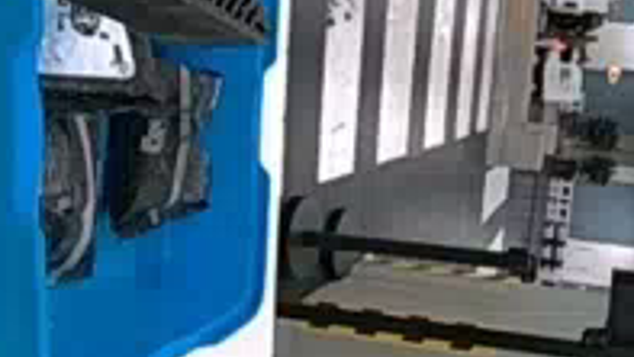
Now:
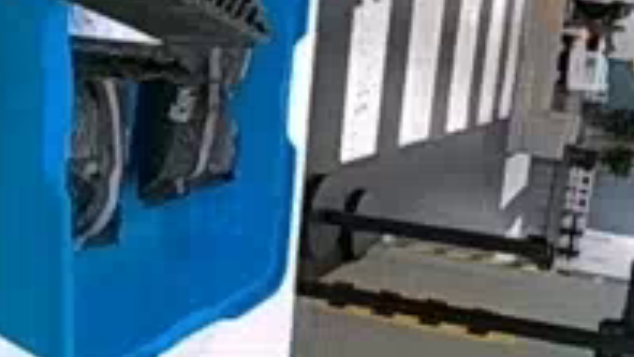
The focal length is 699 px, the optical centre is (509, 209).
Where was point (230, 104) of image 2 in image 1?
[201, 133]
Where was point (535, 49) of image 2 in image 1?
[510, 62]
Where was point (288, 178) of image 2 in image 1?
[263, 202]
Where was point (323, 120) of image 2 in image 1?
[299, 142]
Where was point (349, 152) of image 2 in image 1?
[327, 173]
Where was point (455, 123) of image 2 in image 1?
[433, 139]
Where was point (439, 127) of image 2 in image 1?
[417, 143]
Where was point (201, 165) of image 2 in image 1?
[174, 195]
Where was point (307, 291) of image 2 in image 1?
[288, 313]
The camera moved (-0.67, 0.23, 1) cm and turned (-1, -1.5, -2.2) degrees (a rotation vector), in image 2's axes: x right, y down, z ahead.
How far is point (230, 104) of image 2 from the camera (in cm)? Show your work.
In image 1: (201, 133)
Lens distortion: small
Corrected for the turn = (201, 133) rotated by (1, 1.5, 2.2) degrees = (225, 110)
Parallax in y = 110 - 104 = 6 px, too small to triangulate
Depth by eye ≈ 50.2 cm
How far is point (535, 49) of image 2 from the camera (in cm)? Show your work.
In image 1: (510, 62)
Lens distortion: small
Corrected for the turn = (510, 62) rotated by (1, 1.5, 2.2) degrees = (534, 50)
Parallax in x = 534 - 535 = -1 px, too small to triangulate
Depth by eye ≈ 734.2 cm
